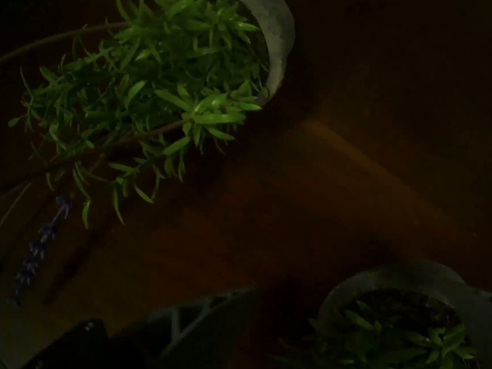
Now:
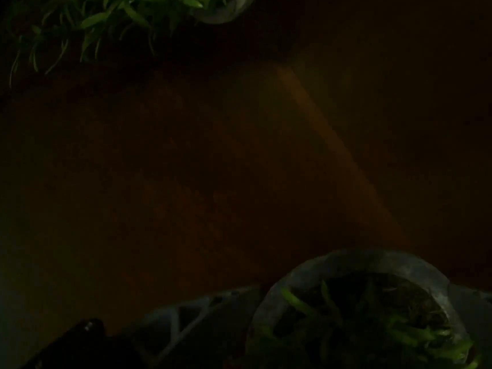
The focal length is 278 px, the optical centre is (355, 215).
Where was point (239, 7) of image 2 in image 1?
[272, 91]
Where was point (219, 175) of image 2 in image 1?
[307, 228]
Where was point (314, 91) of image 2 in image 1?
[343, 132]
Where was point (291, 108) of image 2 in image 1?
[332, 153]
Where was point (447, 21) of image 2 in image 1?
[440, 44]
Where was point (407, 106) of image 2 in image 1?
[427, 118]
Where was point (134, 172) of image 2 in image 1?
[249, 250]
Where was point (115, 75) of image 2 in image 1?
[196, 180]
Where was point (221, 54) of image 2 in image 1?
[264, 131]
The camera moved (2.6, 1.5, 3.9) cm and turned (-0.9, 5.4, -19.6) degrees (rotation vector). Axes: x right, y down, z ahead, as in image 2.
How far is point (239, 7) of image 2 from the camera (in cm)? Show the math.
Same point in image 1: (272, 91)
Lens distortion: too large to triangulate
Estimated depth: about 14.8 cm
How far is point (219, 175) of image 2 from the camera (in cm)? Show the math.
Same point in image 1: (307, 228)
Lens distortion: small
Corrected for the turn = (307, 228) rotated by (0.9, -5.4, 19.6) degrees = (279, 202)
Shift in x = 279 - 219 = 60 px
Pixels from centre = 279 - 355 = -76 px
Depth = (focal length * move right - pixels from centre * move ahead) / shift = (278 * 2.6 - (-76) * 3.9) / 60 = (722.8 - (-296.4)) / 60 = 1019.2 / 60 = 17.0 cm
